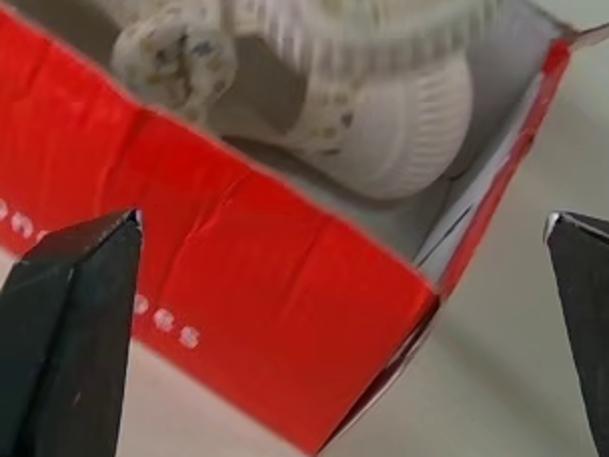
Q: What's the depth to point (297,31)?
A: around 6.8 inches
Q: Looking at this photo, is point (599,441) farther from the camera than point (427,27)? Reply YES or NO.
A: NO
Q: I'd like to know the distance between point (297,31) and point (599,441).
A: around 4.4 inches
Q: How far off is point (187,31) from whoever took this picture?
A: around 9.0 inches
Q: distance point (185,263) and point (339,43)
A: around 2.7 inches
Q: Estimate the distance between the camera and point (75,283).
A: around 3.0 inches
Q: Give the depth of point (339,43) relative to the camera.
A: around 6.8 inches
